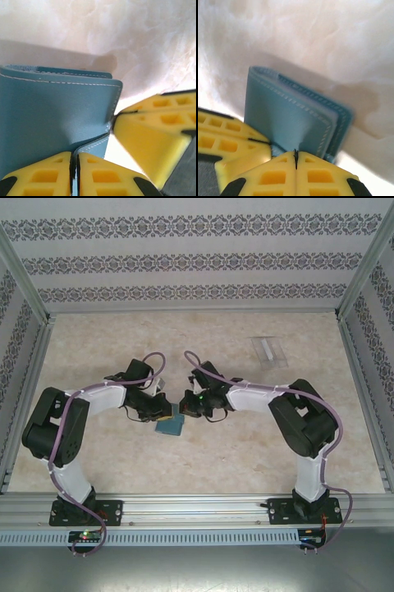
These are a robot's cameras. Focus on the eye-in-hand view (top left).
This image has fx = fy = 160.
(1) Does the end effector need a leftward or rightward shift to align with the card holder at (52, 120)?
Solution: left
